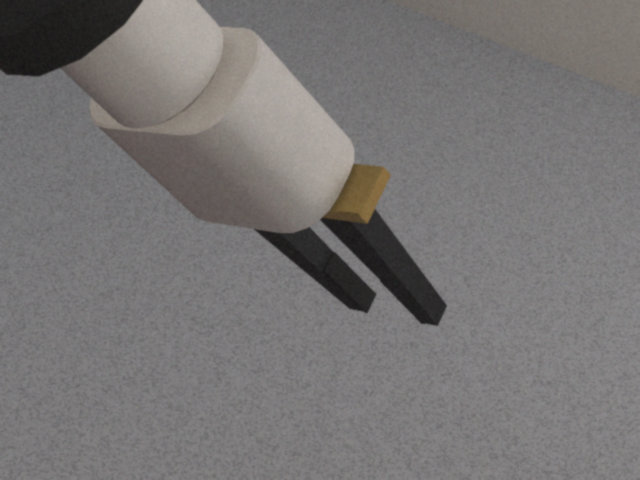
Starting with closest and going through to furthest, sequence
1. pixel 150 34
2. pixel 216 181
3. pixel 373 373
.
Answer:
1. pixel 150 34
2. pixel 216 181
3. pixel 373 373

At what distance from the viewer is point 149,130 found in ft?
1.48

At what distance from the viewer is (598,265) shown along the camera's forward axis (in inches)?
104.79

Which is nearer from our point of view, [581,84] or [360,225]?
[360,225]

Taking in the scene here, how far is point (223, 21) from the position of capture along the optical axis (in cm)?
352.3

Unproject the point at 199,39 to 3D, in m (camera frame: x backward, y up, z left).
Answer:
(-0.438, 0.061, 0.037)

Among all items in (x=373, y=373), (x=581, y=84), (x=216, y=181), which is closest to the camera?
(x=216, y=181)

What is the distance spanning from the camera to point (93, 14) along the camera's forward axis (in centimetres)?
39.7

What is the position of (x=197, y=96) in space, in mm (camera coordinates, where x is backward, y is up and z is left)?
(-442, 44, 38)

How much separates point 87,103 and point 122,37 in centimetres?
275.8

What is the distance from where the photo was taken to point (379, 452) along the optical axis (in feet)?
7.20

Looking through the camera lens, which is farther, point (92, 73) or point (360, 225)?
point (360, 225)

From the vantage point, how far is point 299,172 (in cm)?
46.0

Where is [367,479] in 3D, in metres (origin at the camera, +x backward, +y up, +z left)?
(-2.143, -0.358, -0.071)

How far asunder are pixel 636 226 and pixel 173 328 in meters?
0.94

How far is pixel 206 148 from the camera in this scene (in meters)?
0.44

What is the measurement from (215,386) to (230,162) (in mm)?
1891

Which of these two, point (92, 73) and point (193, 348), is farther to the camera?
point (193, 348)

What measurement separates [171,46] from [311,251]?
13.6 cm

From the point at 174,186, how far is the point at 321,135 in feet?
0.18

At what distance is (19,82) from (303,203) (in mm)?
2836

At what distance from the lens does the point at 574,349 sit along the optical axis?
2438mm

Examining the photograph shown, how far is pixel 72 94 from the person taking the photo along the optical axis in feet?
10.38
